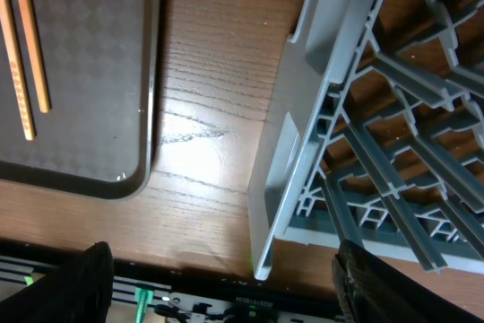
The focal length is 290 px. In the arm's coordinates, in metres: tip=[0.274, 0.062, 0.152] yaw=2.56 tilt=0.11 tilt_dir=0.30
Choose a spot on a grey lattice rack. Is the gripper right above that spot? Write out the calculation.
Grey lattice rack: pixel (445, 233)
Where the gripper would land: (234, 103)
Offset right in the picture ≈ 0.199 m
Offset up in the picture ≈ -0.111 m
Picture right, in the arm's axes = (cos(yaw), sin(yaw)) = (cos(2.56), sin(2.56)) = (-0.836, 0.549)
Picture up, in the arm's axes = (-sin(yaw), cos(yaw)) = (-0.549, -0.836)
Move = offset right · picture right + offset up · picture up = 0.199 · (-0.836, 0.549) + (-0.111) · (-0.549, -0.836) = (-0.105, 0.202) m
Target = tip + move = (0.274, 0.062) + (-0.105, 0.202) = (0.169, 0.264) m
Distance to move = √((-0.105)² + 0.202²) = 0.228 m
Lined up (within 0.02 m)? 0.228 ≥ 0.02, so no
